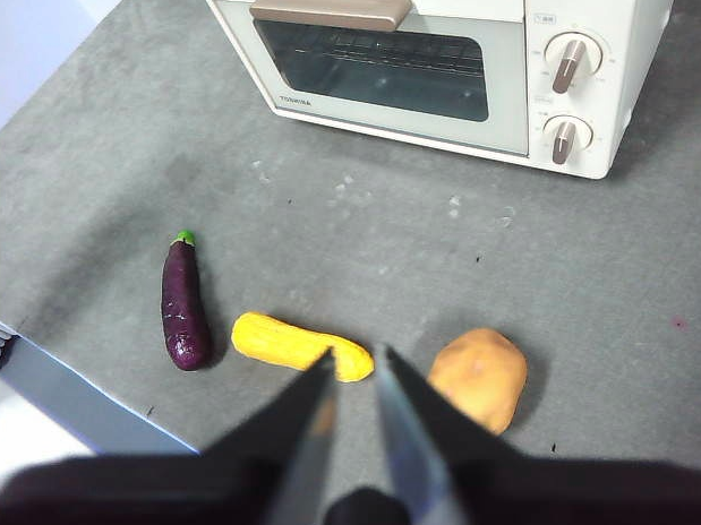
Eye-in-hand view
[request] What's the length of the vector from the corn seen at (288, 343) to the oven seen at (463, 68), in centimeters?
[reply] Straight line: 26.4 cm.
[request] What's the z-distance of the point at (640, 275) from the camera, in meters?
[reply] Approximately 0.408 m.
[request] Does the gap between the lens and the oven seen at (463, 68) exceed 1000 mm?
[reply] no
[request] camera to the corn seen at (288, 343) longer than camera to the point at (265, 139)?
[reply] no
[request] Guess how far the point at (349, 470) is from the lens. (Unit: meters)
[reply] The depth is 0.404 m.
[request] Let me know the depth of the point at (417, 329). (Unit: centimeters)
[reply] Roughly 44.2 cm.
